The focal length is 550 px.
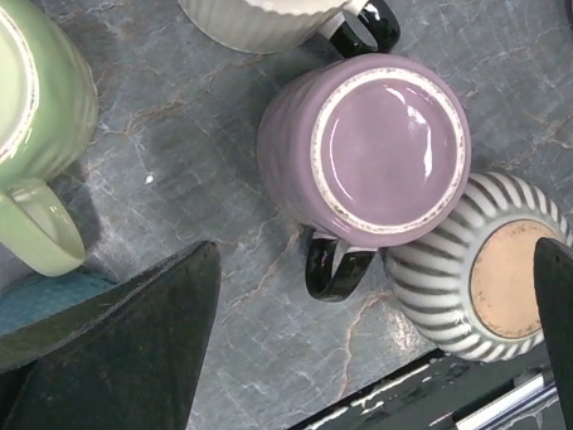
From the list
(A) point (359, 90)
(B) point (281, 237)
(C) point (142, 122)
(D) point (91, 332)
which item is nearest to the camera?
(D) point (91, 332)

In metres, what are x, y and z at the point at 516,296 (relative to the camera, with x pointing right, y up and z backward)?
(0.113, -0.041, -0.254)

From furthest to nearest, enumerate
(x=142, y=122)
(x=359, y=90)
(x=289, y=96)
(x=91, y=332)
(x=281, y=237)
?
(x=281, y=237) → (x=142, y=122) → (x=289, y=96) → (x=359, y=90) → (x=91, y=332)

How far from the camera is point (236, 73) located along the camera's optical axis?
29.3cm

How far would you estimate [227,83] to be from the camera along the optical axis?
0.293 metres

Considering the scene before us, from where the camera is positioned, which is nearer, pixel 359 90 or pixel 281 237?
pixel 359 90

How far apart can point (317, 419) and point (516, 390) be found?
0.137m

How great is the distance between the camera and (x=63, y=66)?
0.208m

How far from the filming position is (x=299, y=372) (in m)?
0.321

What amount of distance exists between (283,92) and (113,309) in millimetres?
176

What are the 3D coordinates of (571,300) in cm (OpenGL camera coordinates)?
(6.2, -1.9, -11.1)

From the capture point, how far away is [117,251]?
11.59 inches

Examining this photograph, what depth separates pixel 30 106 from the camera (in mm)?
197

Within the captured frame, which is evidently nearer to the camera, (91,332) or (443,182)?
(91,332)

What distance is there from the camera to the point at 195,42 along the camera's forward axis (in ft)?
0.944

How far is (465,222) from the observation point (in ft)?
0.832

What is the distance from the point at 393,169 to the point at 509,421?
22.4 cm

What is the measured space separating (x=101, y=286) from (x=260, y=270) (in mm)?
80

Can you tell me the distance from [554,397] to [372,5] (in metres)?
0.290

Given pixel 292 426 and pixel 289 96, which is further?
pixel 292 426

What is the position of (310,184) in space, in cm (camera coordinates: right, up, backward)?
(1.0, 1.2, -22.1)

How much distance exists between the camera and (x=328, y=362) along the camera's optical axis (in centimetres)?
32.4

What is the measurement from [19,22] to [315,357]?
0.726 feet
